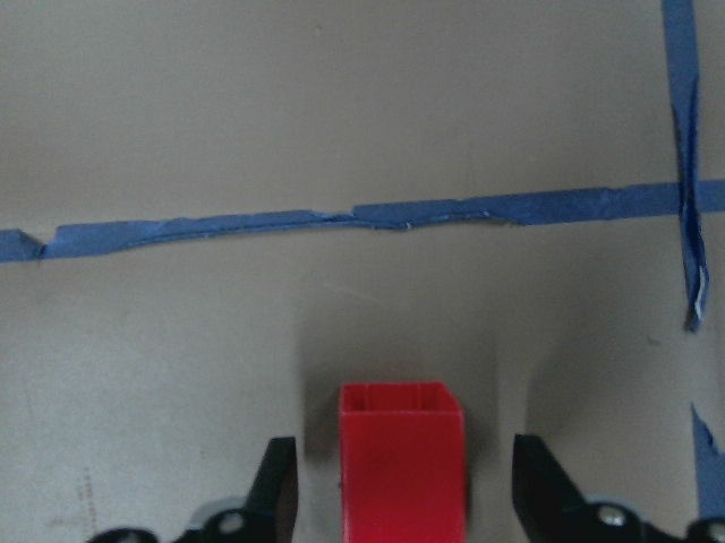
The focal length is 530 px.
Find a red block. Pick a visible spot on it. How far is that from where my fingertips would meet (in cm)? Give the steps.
Where the fingertips would meet: pixel (403, 461), depth ≈ 16.0 cm
Red block: pixel (401, 429), depth ≈ 13.1 cm
Forward = object depth − fingertip depth = 13.1 − 16.0 = -2.9 cm
Right of the fingertips ≈ -0.3 cm
Down from the fingertips ≈ -1.8 cm
Total distance = √(forward² + right² + down²) = √((-2.9)² + (-0.3)² + (-1.8)²) = 3.4 cm
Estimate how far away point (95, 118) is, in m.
0.160
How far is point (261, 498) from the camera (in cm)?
12.0
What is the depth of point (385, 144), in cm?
16.2
